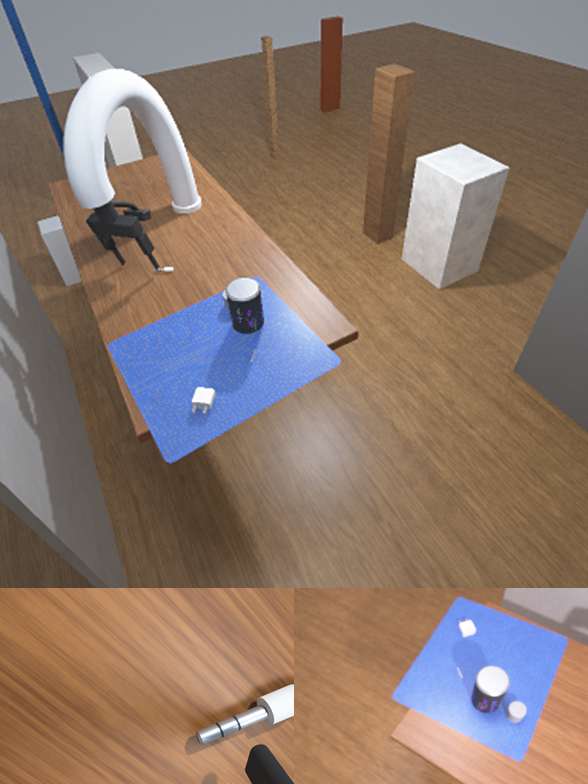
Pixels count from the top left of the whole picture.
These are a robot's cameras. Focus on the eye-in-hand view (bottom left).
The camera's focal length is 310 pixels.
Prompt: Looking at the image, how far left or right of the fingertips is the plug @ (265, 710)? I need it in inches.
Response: Right 2.4 inches.

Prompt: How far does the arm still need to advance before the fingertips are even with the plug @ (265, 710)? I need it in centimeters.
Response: 1.5 centimeters.

